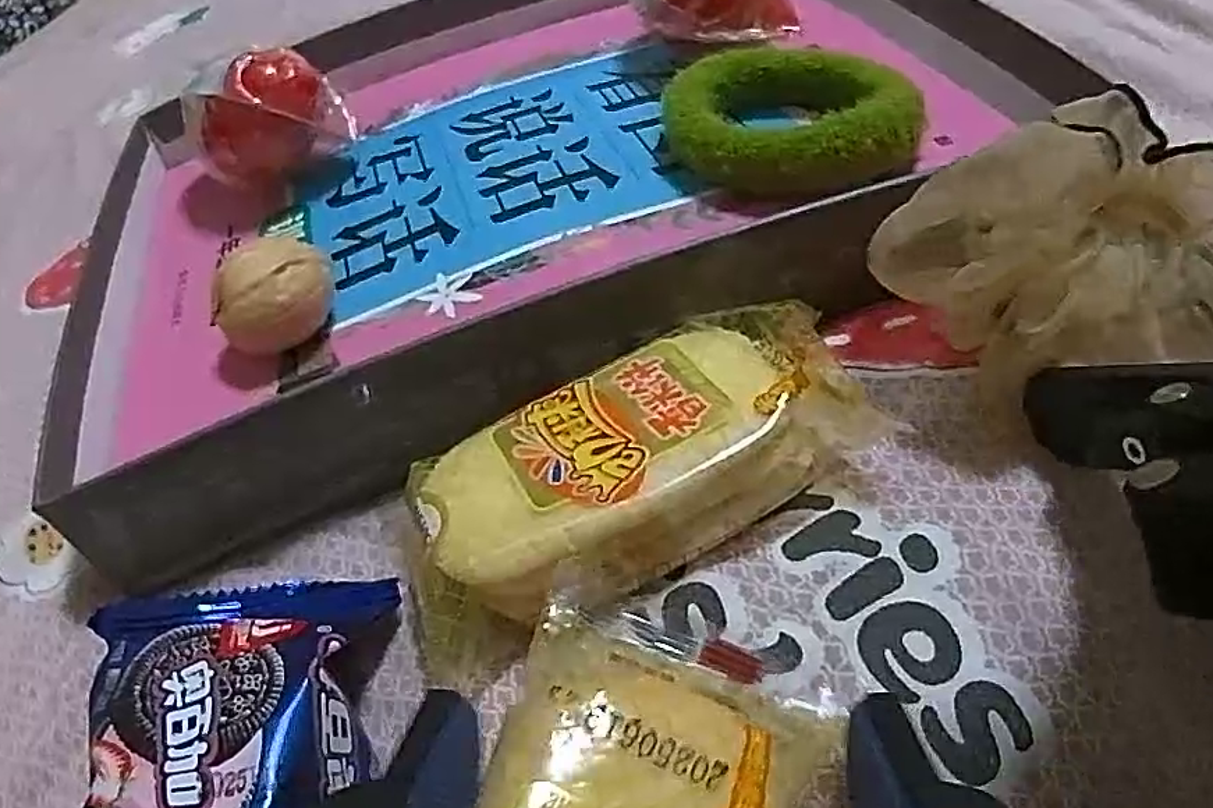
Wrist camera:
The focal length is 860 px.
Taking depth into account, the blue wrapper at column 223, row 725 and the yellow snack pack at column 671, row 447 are 0.092 metres apart.
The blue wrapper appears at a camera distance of 0.127 metres.
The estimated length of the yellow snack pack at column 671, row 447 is 0.086 metres.
